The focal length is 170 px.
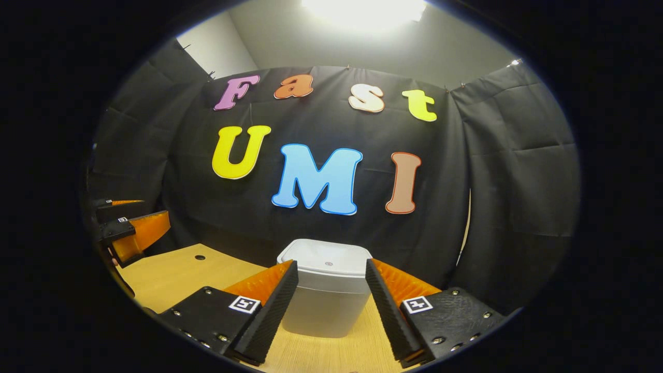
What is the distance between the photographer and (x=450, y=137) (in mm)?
647

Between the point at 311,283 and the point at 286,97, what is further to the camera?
the point at 286,97

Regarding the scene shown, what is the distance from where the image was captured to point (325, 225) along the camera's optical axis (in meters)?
0.642

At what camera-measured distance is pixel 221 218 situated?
634 millimetres

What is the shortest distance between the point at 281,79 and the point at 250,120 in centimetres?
34.4

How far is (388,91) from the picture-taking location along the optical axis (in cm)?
68.5

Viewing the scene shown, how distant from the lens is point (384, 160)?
64.6cm

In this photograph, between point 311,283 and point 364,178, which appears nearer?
point 311,283

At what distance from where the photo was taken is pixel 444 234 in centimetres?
62.9

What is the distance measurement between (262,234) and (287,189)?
250 millimetres

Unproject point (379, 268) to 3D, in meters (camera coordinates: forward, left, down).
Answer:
(0.120, -0.038, 0.072)

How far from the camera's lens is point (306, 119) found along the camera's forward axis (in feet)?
2.150

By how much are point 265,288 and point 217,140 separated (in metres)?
0.837

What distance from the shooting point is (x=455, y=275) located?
1.760ft

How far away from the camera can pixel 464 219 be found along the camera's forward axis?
0.607 meters

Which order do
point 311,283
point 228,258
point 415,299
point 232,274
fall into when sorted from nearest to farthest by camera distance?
point 415,299, point 311,283, point 232,274, point 228,258

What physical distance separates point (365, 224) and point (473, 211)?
0.519m

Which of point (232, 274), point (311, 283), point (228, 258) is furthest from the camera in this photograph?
point (228, 258)

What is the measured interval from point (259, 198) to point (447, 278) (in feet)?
3.399

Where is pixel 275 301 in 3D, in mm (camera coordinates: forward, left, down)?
(75, 36, 77)

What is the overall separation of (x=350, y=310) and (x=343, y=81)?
1035 millimetres

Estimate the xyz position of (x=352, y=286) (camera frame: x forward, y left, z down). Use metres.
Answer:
(0.244, -0.033, 0.188)
